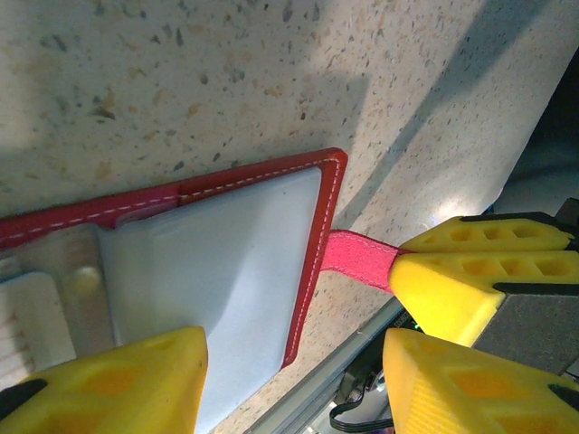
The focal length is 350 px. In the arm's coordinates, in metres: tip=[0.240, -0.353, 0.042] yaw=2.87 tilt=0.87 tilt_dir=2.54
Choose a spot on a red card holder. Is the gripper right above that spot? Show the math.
Red card holder: pixel (107, 212)
Where the gripper would land: (238, 299)
Offset right in the image: about -0.021 m
Offset up in the image: about 0.045 m
Image right, in the arm's axes = (cos(yaw), sin(yaw)) = (cos(2.87), sin(2.87)) = (-0.963, 0.268)
Image up, in the arm's axes = (-sin(yaw), cos(yaw)) = (-0.268, -0.963)
Move = offset right * image right + offset up * image up = -0.021 * (-0.963, 0.268) + 0.045 * (-0.268, -0.963) = (0.008, -0.049) m
Target = tip + move = (0.240, -0.353) + (0.008, -0.049) = (0.248, -0.402) m
Distance to move = sqrt(0.008^2 + (-0.049)^2) = 0.050 m
Lined up (within 0.02 m)? 0.050 >= 0.02, so no
